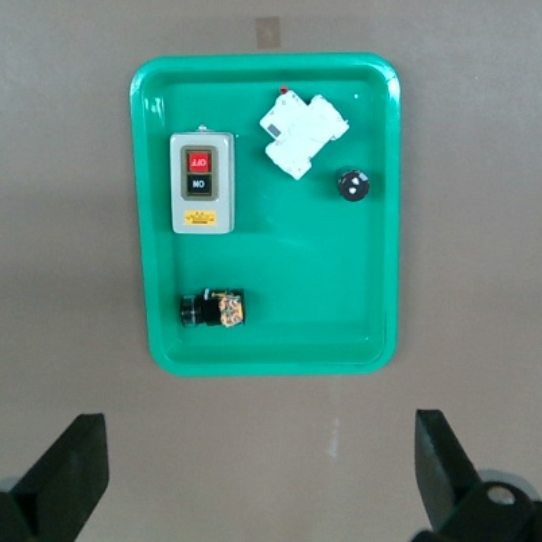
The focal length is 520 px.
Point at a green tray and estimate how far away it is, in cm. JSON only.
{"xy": [312, 255], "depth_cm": 56.5}
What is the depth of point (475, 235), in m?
0.56
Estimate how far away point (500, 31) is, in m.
0.52
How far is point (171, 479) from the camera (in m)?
0.62
